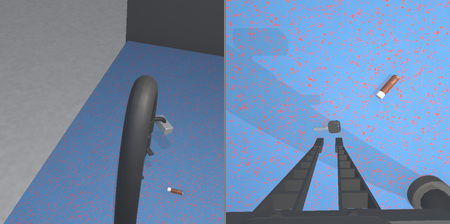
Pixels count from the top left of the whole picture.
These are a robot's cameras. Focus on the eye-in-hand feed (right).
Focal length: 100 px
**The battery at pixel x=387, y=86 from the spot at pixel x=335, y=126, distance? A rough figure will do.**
Estimated: 0.13 m.

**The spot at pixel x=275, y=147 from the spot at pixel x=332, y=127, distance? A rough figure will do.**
Estimated: 0.13 m.

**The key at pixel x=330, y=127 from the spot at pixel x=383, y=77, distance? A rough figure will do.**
Estimated: 0.15 m.

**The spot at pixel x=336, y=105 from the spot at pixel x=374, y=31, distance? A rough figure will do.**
Estimated: 0.16 m.

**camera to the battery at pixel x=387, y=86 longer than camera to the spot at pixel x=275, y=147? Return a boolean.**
False

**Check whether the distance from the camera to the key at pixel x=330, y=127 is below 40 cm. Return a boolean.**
True

